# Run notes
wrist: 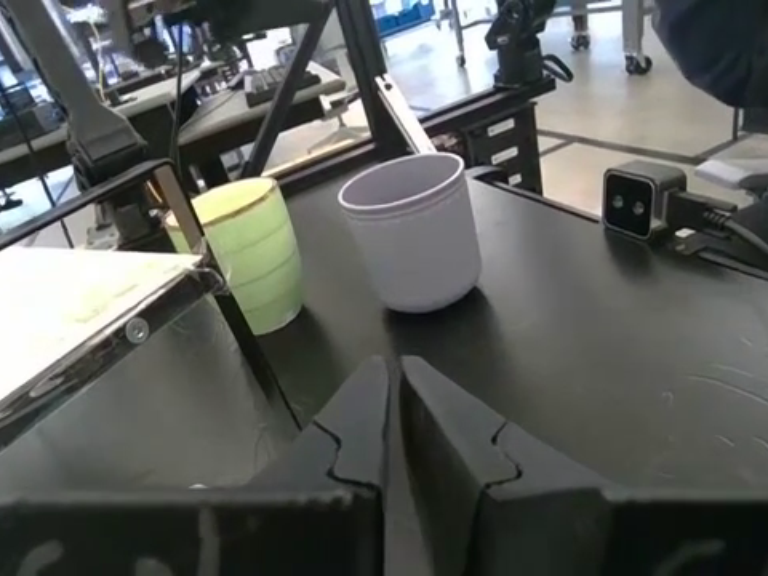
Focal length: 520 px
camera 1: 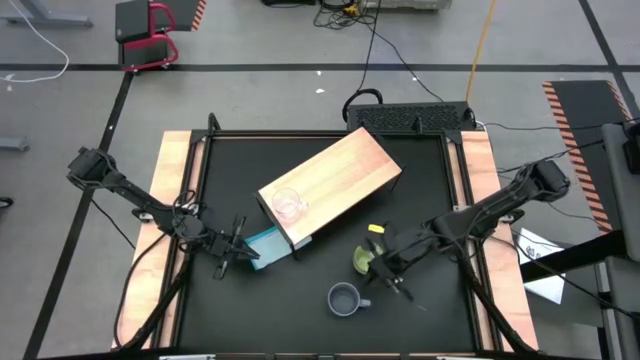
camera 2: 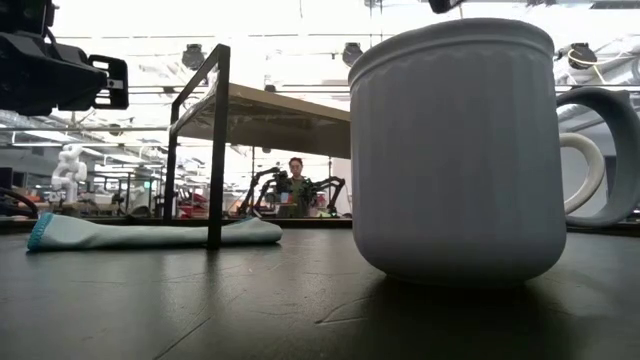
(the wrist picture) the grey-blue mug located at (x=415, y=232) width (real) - 7.9 cm
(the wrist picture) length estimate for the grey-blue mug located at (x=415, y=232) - 11.4 cm
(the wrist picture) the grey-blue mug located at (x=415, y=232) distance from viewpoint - 32.4 cm
